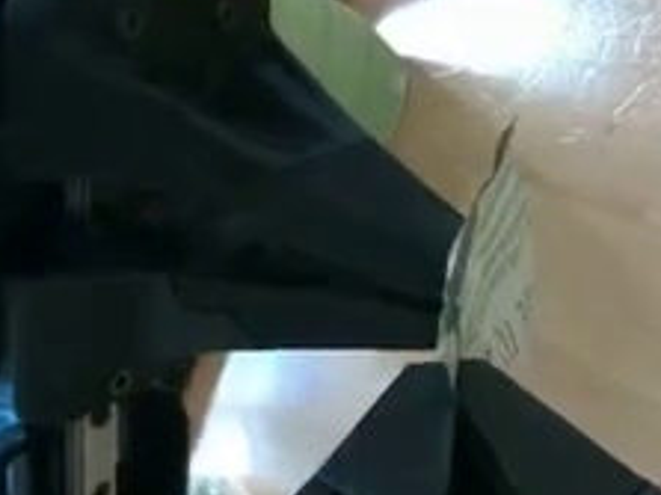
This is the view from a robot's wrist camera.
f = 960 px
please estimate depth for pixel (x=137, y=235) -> Around 17.0 centimetres
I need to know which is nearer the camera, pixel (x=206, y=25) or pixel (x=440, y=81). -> Pixel (x=206, y=25)
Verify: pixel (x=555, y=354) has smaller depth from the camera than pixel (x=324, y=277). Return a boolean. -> False
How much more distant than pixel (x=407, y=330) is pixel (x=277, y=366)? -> Around 34.0 centimetres
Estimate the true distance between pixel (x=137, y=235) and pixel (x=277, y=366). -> Around 32.2 centimetres
